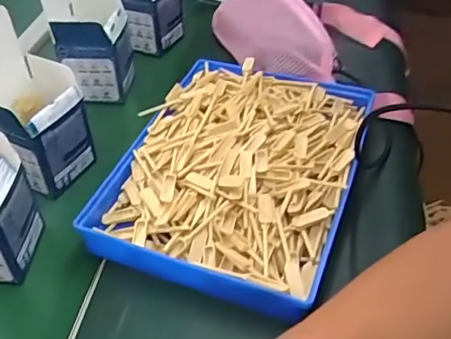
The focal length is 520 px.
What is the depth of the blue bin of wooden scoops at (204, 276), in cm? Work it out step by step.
Endpoints: (78, 214), (319, 290)
Physical size ≈ 27.4 cm
Size in pixels = sqrt((319 - 78)^2 + (290 - 214)^2) = 253 px
Distance from the camera = focal length * physical size / size in pixels = 520 * 27.4 / 253 = 56.3 cm
